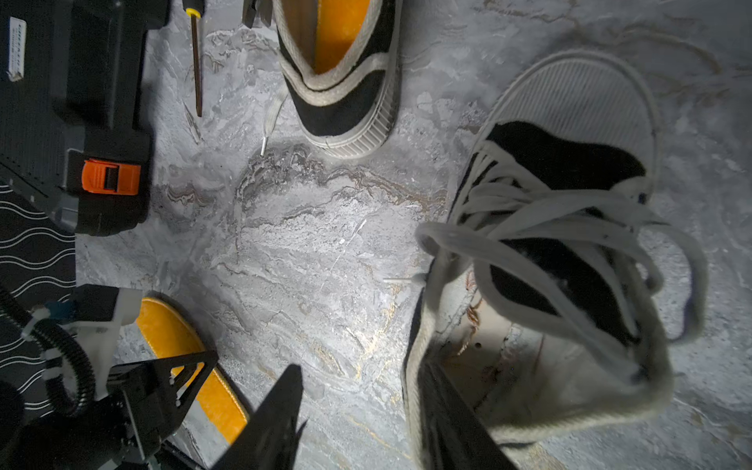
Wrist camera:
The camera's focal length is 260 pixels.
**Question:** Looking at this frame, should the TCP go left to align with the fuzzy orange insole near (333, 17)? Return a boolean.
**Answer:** True

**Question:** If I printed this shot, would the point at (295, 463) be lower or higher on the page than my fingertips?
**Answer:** Lower

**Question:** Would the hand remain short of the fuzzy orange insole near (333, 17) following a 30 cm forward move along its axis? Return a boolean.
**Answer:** False

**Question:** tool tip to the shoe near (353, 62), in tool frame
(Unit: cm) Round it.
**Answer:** left 1, then up 10, then forward 11

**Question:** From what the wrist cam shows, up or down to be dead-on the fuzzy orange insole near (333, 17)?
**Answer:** up

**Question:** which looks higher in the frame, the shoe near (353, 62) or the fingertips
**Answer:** The shoe near (353, 62)

